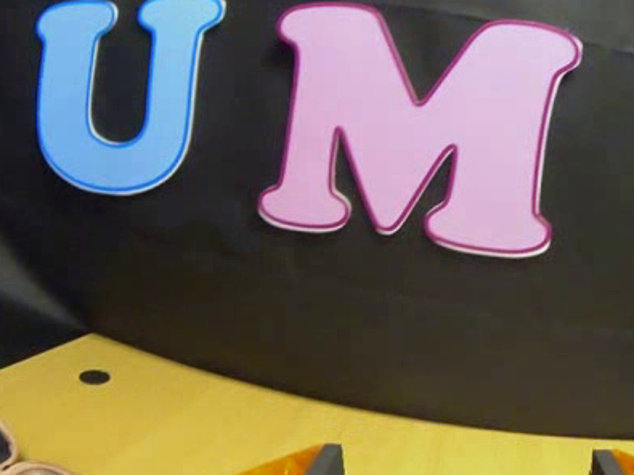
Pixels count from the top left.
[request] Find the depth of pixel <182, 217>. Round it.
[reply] approx. 71 centimetres
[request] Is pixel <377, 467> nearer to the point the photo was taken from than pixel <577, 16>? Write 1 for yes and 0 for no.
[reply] 0
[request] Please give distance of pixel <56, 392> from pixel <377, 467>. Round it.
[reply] approx. 50 centimetres
